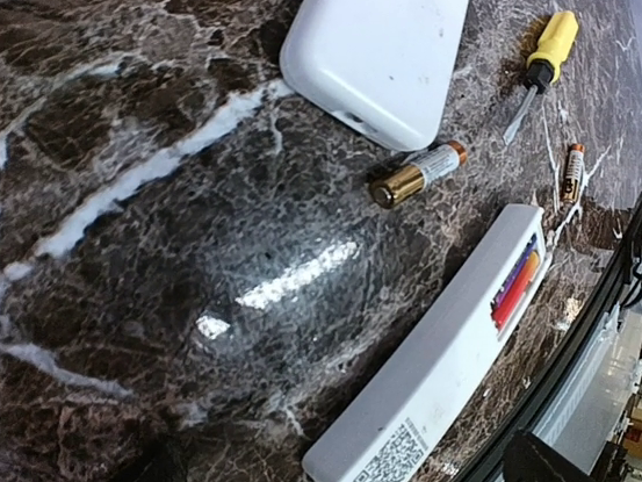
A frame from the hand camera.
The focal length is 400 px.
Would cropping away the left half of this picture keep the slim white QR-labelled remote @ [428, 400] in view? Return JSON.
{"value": "yes"}
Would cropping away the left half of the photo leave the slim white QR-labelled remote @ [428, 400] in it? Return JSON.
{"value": "yes"}
